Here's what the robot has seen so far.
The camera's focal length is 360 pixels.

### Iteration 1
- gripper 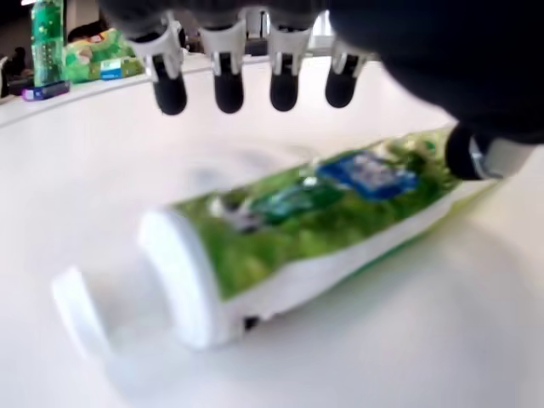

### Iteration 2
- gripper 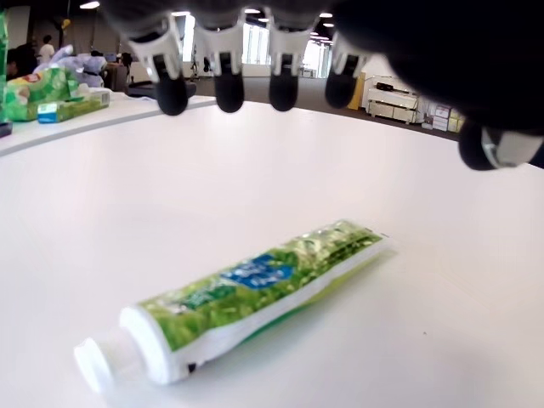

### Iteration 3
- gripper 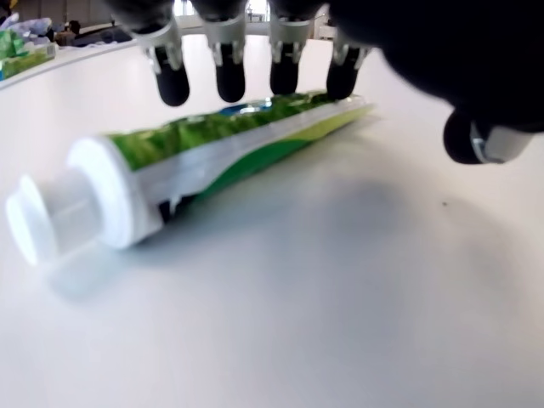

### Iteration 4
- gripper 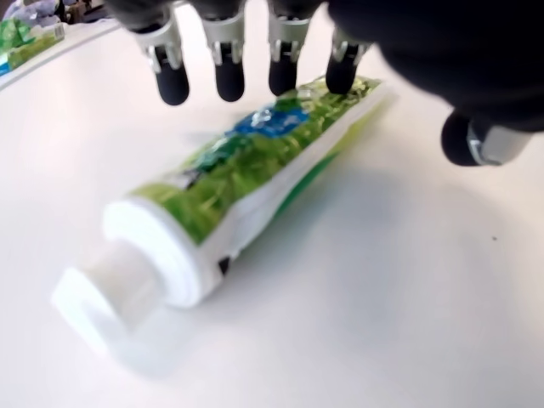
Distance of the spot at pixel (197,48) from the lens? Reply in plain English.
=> Estimated at 26 centimetres.
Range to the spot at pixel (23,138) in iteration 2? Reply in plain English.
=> The depth is 38 centimetres.
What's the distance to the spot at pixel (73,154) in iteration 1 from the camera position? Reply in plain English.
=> The depth is 19 centimetres.
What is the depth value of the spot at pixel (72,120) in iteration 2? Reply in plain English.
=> I'd estimate 50 centimetres.
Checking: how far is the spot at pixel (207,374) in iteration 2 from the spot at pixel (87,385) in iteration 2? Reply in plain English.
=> 4 centimetres
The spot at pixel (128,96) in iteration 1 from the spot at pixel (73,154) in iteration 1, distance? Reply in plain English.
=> It's about 17 centimetres.
